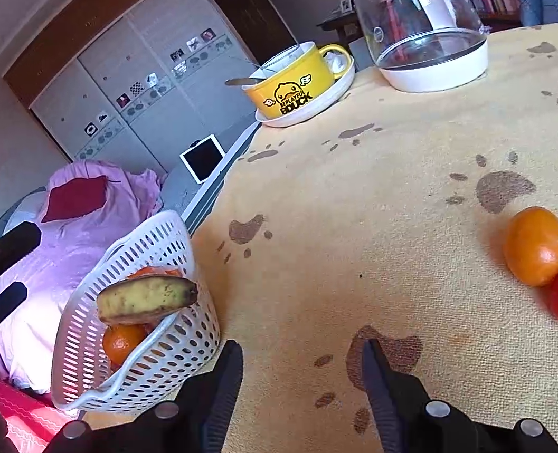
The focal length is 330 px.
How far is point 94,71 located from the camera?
2.933 m

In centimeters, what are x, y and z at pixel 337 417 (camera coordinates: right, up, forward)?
(2.9, -9.7, 14.3)

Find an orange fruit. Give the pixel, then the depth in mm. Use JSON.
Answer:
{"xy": [537, 247], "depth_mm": 115}

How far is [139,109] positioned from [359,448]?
381.6cm

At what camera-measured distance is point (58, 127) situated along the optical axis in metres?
3.079

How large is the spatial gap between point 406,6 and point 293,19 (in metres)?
4.890

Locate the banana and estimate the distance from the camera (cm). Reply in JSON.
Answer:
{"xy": [147, 294], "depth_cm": 15.2}

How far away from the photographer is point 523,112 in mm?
214

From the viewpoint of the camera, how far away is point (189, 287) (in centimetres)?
15.5

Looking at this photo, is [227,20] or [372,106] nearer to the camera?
[372,106]

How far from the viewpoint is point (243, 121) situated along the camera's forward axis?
2.346 m

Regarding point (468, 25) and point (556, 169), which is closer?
point (556, 169)

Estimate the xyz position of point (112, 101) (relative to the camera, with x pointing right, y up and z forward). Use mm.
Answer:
(-1876, 1451, 3142)

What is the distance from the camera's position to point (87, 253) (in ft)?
3.846

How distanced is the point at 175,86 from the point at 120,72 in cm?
67.3

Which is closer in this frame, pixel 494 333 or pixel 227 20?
pixel 494 333

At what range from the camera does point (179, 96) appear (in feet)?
10.820

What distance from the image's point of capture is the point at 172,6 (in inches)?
109.84

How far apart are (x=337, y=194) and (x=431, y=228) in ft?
0.320
